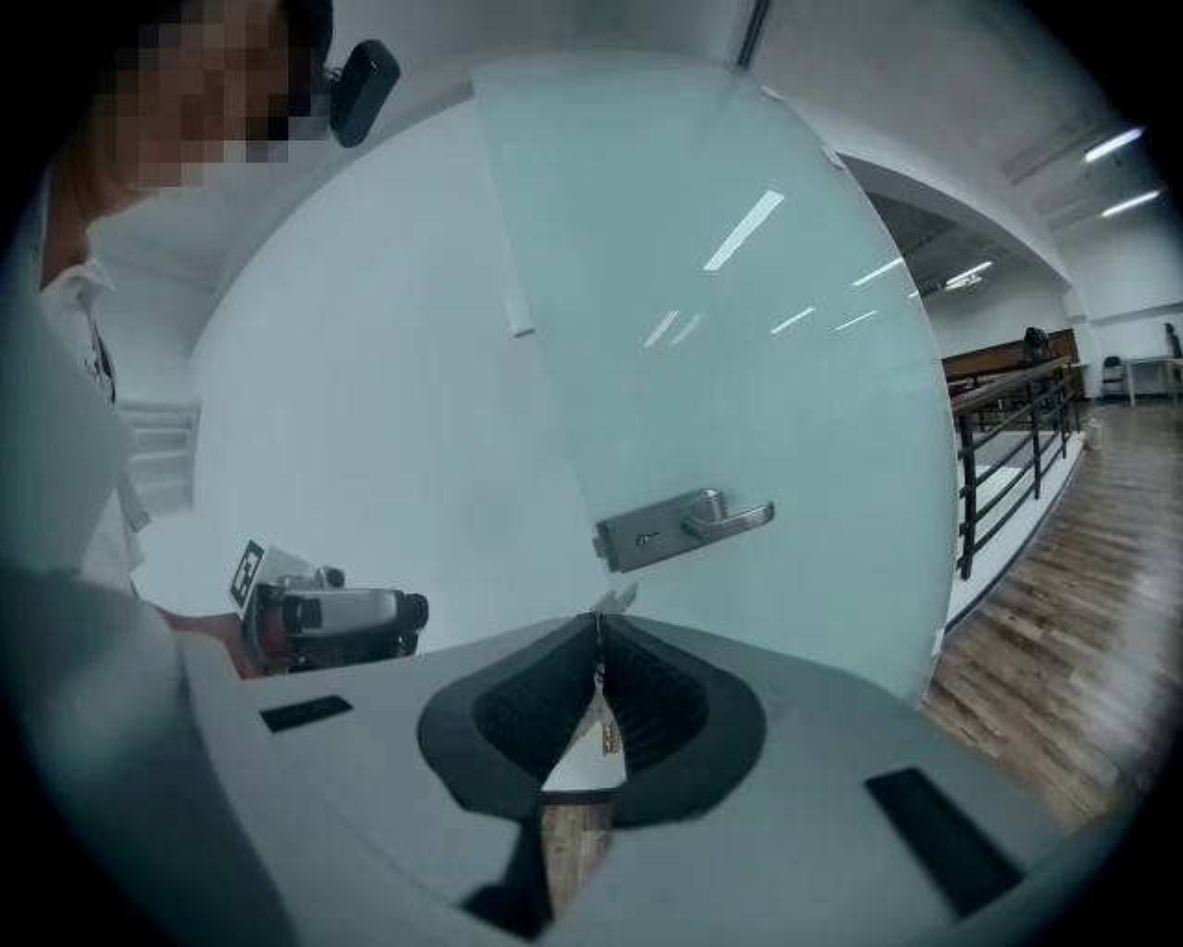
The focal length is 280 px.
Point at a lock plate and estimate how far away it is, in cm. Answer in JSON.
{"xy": [642, 537], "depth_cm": 34.5}
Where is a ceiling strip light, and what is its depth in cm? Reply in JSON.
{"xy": [745, 228], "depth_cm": 34.5}
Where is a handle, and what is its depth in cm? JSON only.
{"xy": [708, 531], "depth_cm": 28.8}
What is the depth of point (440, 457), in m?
0.39
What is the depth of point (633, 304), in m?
0.35
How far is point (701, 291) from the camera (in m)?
0.35
